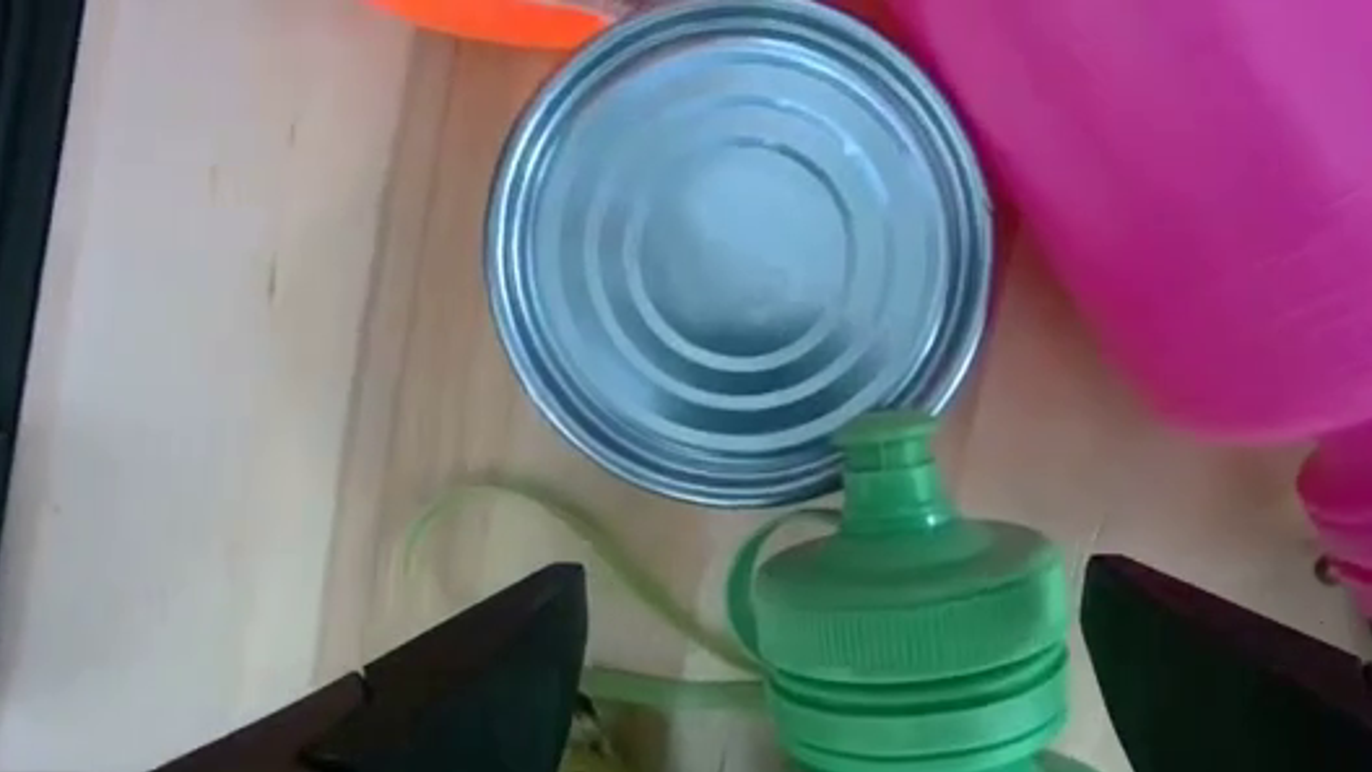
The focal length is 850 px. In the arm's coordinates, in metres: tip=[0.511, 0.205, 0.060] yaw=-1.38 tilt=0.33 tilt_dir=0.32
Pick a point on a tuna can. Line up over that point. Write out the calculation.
Tuna can: at (741, 248)
Spot straight below the gripper: (857, 603)
Gap right in the picture ≈ -0.018 m
Gap up in the picture ≈ 0.052 m
Picture right, in the arm's axes = (cos(yaw), sin(yaw)) = (cos(-1.38), sin(-1.38)) = (0.190, -0.982)
Picture up, in the arm's axes = (-sin(yaw), cos(yaw)) = (0.982, 0.190)
Move = gap right × picture right + gap up × picture up = -0.018 × (0.190, -0.982) + 0.052 × (0.982, 0.190) = (0.048, 0.028) m
New position = tip + move = (0.511, 0.205) + (0.048, 0.028) = (0.559, 0.233) m
Length of the move = √(0.048² + 0.028²) = 0.056 m
Lined up before moving (within 0.02 m)? 0.056 ≥ 0.02, so no
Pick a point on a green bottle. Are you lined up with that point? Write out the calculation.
Green bottle: at (923, 703)
Spot straight below the gripper: (857, 603)
Gap right in the picture ≈ 0.009 m
Gap up in the picture ≈ -0.014 m
Picture right, in the arm's axes = (cos(yaw), sin(yaw)) = (cos(-1.38), sin(-1.38)) = (0.190, -0.982)
Picture up, in the arm's axes = (-sin(yaw), cos(yaw)) = (0.982, 0.190)
Move = gap right × picture right + gap up × picture up = 0.009 × (0.190, -0.982) + (-0.014) × (0.982, 0.190) = (-0.012, -0.011) m
New position = tip + move = (0.511, 0.205) + (-0.012, -0.011) = (0.499, 0.194) m
Length of the move = √((-0.012)² + (-0.011)²) = 0.016 m
Lined up (within 0.02 m)? 0.016 < 0.02, so yes
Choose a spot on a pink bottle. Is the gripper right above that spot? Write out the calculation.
Pink bottle: at (1300, 209)
Spot straight below the gripper: (857, 603)
Gap right in the picture ≈ 0.059 m
Gap up in the picture ≈ 0.053 m
Picture right, in the arm's axes = (cos(yaw), sin(yaw)) = (cos(-1.38), sin(-1.38)) = (0.190, -0.982)
Picture up, in the arm's axes = (-sin(yaw), cos(yaw)) = (0.982, 0.190)
Move = gap right × picture right + gap up × picture up = 0.059 × (0.190, -0.982) + 0.053 × (0.982, 0.190) = (0.063, -0.048) m
New position = tip + move = (0.511, 0.205) + (0.063, -0.048) = (0.574, 0.157) m
Length of the move = √(0.063² + (-0.048)²) = 0.079 m
Lined up (within 0.02 m)? 0.079 ≥ 0.02, so no
